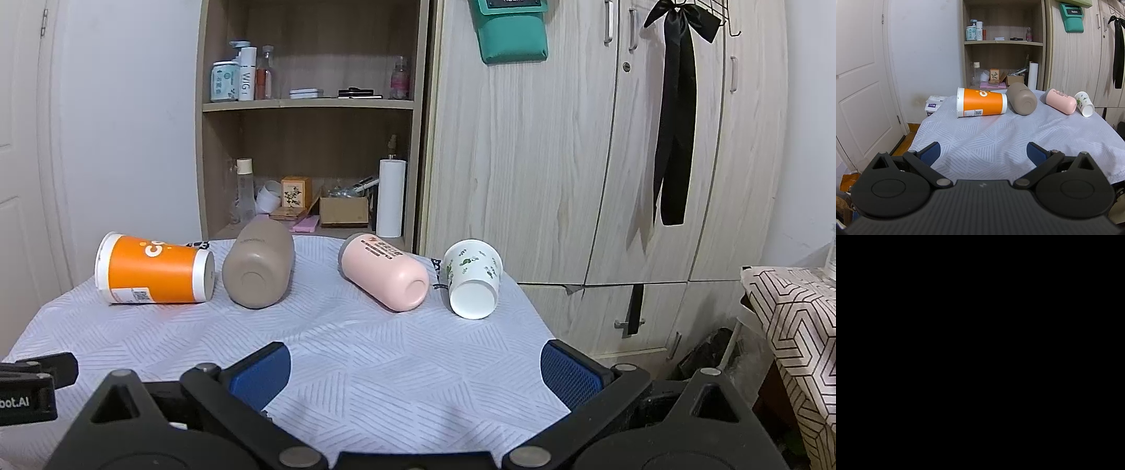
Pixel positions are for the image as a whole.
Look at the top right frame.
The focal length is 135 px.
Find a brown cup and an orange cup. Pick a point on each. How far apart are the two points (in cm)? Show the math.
Brown cup: at (1021, 100), depth ≈ 35.5 cm
Orange cup: at (981, 102), depth ≈ 35.1 cm
Difference across the image ≈ 11.0 cm
Depth difference = 35.5 - 35.1 = 0.4 cm
Total distance = sqrt(difference across the image^2 + depth difference^2) = sqrt(11.0^2 + 0.4^2) = 11.0 cm
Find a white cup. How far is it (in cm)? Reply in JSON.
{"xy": [1084, 106], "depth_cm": 35.0}
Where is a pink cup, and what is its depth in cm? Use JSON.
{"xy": [1061, 103], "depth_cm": 38.0}
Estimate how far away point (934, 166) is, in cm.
22.0
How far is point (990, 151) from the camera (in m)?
0.256
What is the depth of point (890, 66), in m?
1.078
